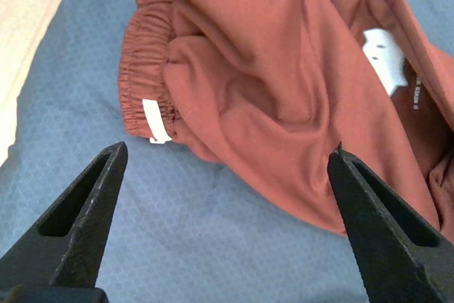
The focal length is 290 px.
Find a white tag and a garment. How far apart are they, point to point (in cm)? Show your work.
White tag: at (150, 104), depth ≈ 21.1 cm
Garment: at (268, 82), depth ≈ 20.4 cm
Offset across the image ≈ 8.7 cm
Depth offset = 21.1 - 20.4 = 0.7 cm
Distance = √(offset across the image² + depth offset²) = √(8.7² + 0.7²) = 8.7 cm
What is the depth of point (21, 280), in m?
0.066
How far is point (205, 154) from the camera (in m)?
0.232
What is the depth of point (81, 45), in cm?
25.3
